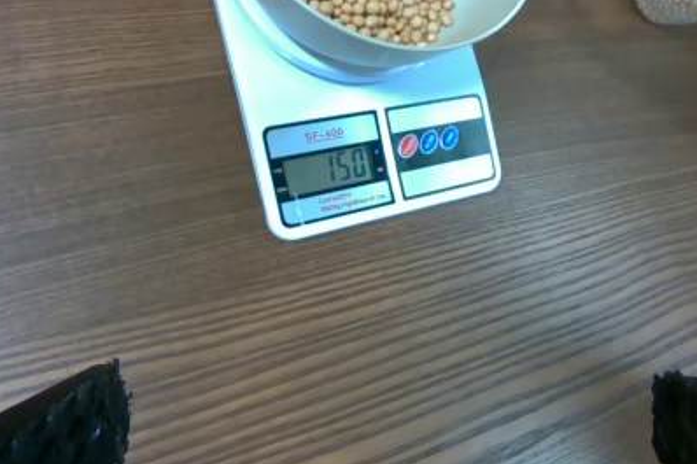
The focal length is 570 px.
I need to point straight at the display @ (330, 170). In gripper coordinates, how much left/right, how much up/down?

left 41 mm and down 53 mm

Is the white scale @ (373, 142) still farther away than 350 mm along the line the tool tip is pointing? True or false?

false

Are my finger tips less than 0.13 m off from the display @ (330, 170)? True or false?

false

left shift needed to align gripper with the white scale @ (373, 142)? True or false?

true

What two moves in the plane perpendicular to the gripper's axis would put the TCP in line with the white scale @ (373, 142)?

left 18 mm and down 43 mm

